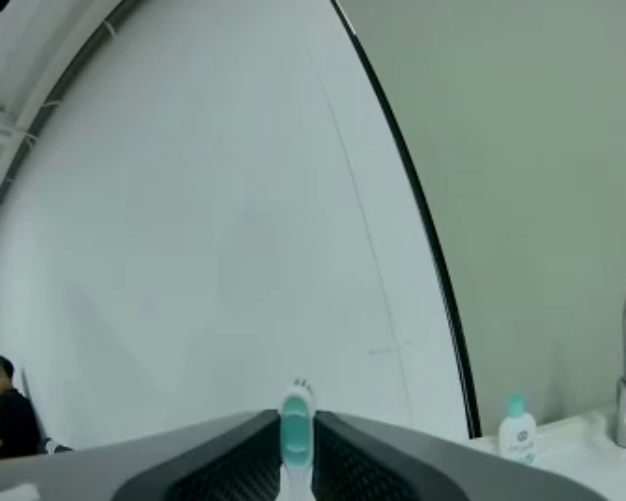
Estimate depth: the point at (527, 202).
I'd estimate 21.7 in.
what is distance of the point at (189, 389) to the camera
Close to 25.8 in.
i need the depth for the point at (152, 408)
The camera is 28.1 in from the point at (152, 408).
So which is further, the point at (109, 367) or the point at (359, 339)?
My answer is the point at (109, 367).
The point at (103, 339) or the point at (174, 309), farther from camera?
It's the point at (103, 339).
Judging from the image, how far is the point at (174, 309) from the point at (527, 202)?
About 35.9 in apart.
